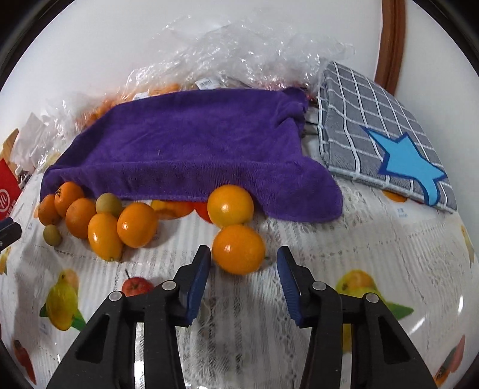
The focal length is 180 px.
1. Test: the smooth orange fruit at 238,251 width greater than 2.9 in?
no
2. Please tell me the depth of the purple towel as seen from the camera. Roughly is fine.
8 in
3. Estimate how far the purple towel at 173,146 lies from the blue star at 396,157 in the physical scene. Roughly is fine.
12 in
